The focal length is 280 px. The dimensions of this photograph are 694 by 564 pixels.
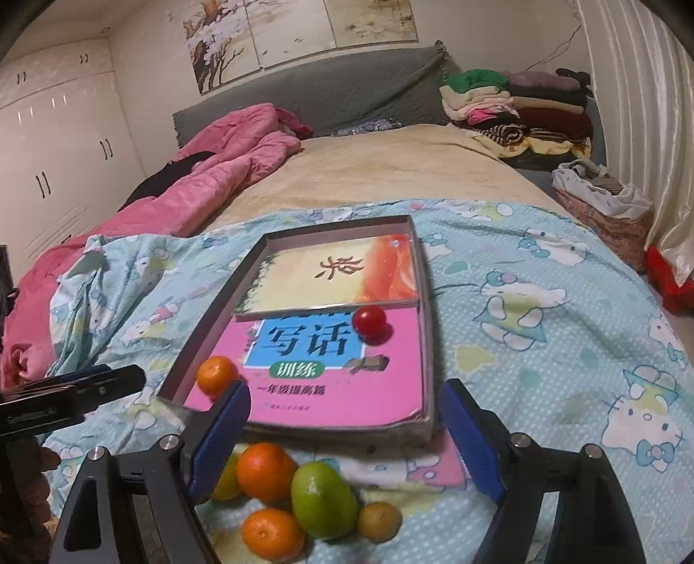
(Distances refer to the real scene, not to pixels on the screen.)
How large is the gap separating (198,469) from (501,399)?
7.53 inches

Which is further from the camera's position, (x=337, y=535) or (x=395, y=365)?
(x=395, y=365)

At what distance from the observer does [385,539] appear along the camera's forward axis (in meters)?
0.11

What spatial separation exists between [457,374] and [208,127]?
207.3cm

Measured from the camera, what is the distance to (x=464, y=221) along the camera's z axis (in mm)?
383

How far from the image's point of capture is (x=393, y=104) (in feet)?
5.38

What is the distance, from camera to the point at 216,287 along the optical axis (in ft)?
1.23

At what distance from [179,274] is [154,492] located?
47.1 centimetres

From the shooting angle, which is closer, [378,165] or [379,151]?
[378,165]

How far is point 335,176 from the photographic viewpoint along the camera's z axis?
76.1 centimetres

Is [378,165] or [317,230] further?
[378,165]

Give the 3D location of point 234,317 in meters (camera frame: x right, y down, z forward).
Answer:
(-0.129, 0.039, 0.306)

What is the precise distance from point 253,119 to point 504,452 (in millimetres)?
1864

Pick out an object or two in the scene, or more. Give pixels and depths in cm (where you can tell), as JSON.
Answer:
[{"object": "green fruit", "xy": [323, 500], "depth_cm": 12.5}, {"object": "curtain", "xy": [650, 122]}, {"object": "shallow grey box", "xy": [426, 306], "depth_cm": 22.8}, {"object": "red tomato", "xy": [370, 322], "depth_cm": 23.7}, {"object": "small yellow fruit", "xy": [380, 521], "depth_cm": 11.8}]

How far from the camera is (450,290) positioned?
0.914 ft

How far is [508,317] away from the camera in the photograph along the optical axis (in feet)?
0.75

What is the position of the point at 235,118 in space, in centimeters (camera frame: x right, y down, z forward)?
(-71.4, -107.3, 151.4)

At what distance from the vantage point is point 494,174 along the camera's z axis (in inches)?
24.03
